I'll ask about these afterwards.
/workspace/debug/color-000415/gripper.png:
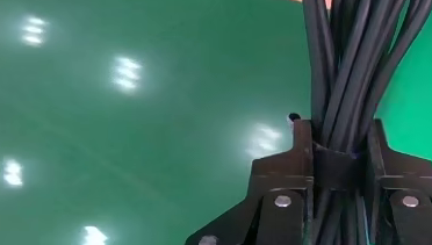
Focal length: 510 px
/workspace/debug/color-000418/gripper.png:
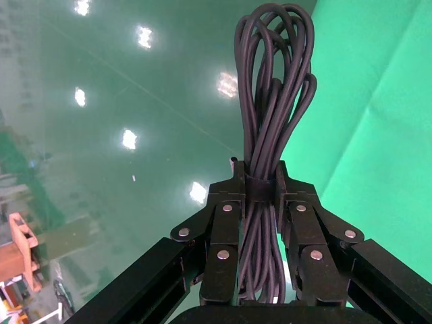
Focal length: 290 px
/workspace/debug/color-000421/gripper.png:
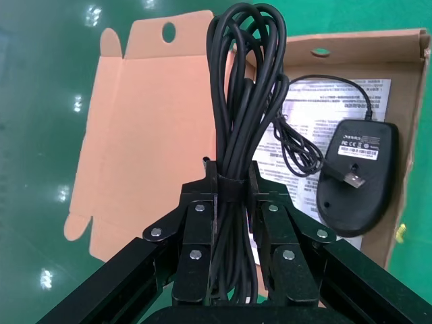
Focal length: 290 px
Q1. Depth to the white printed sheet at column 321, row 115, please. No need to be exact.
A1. Around 0.29 m

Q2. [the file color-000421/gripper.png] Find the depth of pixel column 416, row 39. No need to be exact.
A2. Around 0.21 m

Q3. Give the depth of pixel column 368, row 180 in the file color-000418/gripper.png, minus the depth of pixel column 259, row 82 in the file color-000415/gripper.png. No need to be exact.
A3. -0.07 m

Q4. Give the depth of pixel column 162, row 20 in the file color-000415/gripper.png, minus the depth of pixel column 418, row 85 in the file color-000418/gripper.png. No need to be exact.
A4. 0.19 m

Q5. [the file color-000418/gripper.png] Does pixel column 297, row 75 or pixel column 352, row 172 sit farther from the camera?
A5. Pixel column 352, row 172

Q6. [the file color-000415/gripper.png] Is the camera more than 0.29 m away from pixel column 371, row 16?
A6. No

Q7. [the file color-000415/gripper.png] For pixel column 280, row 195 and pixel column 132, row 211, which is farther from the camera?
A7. Pixel column 132, row 211

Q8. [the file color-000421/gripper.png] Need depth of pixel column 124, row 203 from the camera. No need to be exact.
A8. Around 0.38 m

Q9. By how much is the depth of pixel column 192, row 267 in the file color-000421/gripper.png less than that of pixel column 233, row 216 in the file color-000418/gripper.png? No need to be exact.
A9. 0.03 m

